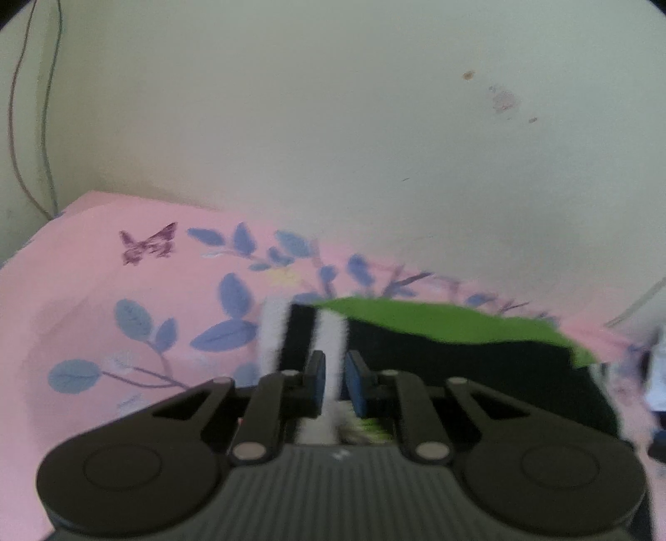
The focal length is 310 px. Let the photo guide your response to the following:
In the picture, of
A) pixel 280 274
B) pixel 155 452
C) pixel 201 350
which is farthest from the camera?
pixel 280 274

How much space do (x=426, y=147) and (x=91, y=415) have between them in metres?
0.32

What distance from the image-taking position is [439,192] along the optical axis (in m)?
0.29

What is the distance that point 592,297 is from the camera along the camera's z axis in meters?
0.33

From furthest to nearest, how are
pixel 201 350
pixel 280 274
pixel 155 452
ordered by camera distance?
1. pixel 280 274
2. pixel 201 350
3. pixel 155 452

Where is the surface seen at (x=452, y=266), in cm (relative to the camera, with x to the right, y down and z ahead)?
(13.2, -2.9, 33.6)

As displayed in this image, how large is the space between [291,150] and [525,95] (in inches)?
9.29

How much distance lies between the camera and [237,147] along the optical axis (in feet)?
0.92

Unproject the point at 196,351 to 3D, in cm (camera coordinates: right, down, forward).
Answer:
(-8.3, 3.6, 17.2)

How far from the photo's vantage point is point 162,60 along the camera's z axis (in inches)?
8.83

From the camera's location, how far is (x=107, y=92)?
24.0cm

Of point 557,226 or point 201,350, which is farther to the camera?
point 557,226

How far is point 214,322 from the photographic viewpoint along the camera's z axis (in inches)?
7.63

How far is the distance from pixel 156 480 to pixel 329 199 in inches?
11.52

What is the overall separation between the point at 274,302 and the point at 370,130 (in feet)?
0.58

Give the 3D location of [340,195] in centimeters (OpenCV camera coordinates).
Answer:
(0.5, -9.6, 30.3)

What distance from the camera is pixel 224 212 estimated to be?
1.019 feet

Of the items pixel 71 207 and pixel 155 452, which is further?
pixel 71 207

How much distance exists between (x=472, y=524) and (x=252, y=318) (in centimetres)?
18.9

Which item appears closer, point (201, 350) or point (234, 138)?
point (201, 350)

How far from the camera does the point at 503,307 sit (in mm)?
325

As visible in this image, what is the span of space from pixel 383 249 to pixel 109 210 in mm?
295

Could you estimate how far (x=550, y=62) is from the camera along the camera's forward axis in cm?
18.3
